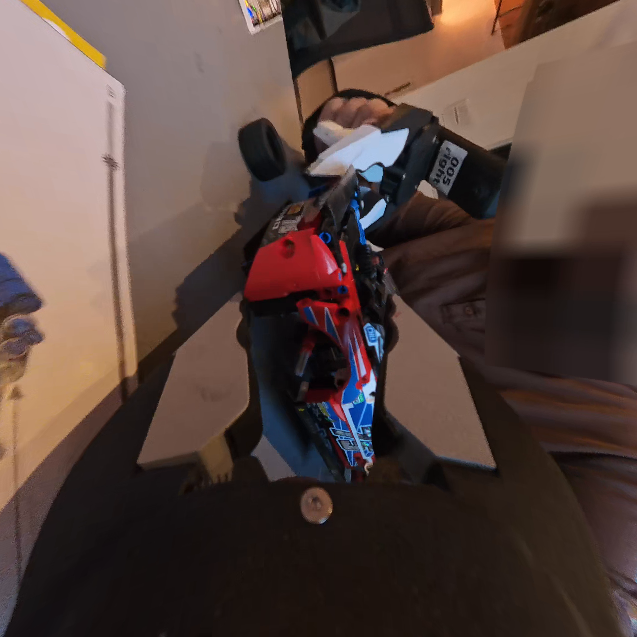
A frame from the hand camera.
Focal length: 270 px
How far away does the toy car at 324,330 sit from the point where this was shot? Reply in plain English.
Its depth is about 12.9 cm.
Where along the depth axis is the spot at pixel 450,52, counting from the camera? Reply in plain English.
The depth is 433.9 cm.
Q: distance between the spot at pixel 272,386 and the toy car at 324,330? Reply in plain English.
Looks like 8.7 cm.
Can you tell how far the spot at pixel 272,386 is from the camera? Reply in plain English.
Roughly 19.4 cm from the viewpoint.
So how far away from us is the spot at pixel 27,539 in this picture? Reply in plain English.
It's about 6.5 cm away.
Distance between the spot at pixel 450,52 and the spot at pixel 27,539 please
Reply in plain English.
That's roughly 649.9 cm.
